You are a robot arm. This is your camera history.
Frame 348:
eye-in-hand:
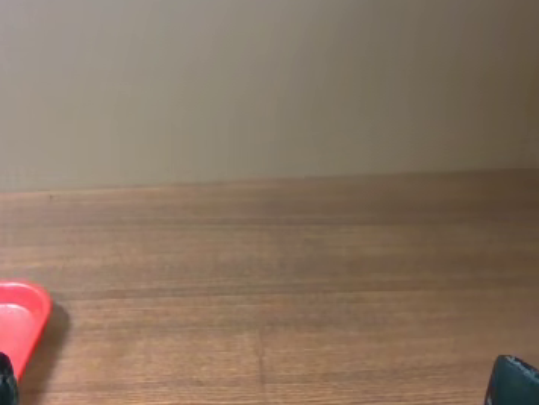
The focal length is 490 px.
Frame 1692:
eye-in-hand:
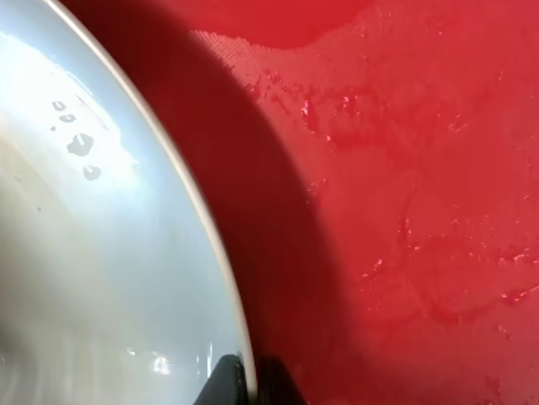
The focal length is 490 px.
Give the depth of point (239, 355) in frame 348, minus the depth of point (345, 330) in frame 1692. 26.3 centimeters
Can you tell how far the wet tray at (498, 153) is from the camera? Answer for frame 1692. Roughly 8.2 centimeters
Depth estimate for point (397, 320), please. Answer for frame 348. Roughly 39.8 centimeters
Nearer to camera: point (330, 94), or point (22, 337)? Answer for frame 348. Point (22, 337)
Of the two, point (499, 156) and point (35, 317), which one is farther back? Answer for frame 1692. Point (35, 317)
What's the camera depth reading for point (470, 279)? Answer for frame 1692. Roughly 8.8 centimeters
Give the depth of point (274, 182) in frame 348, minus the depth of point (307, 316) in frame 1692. 54.0 centimeters
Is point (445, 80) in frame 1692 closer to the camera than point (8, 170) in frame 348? Yep
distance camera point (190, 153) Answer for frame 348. Roughly 61.7 centimeters
